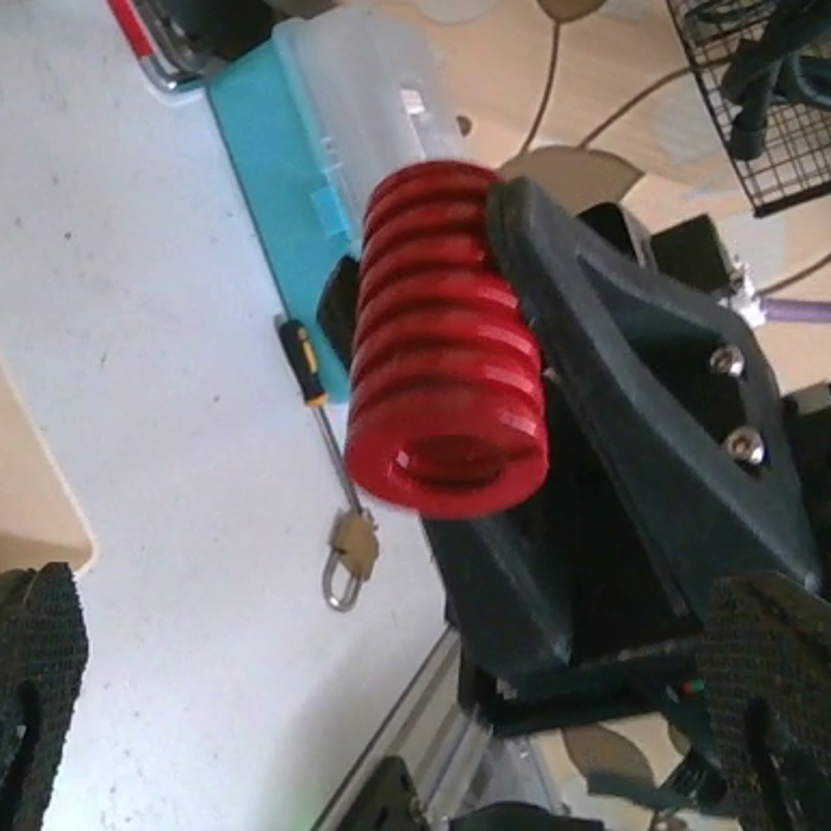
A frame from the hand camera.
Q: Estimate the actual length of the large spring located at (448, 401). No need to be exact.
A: About 53 mm
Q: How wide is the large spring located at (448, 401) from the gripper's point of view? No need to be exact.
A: About 25 mm
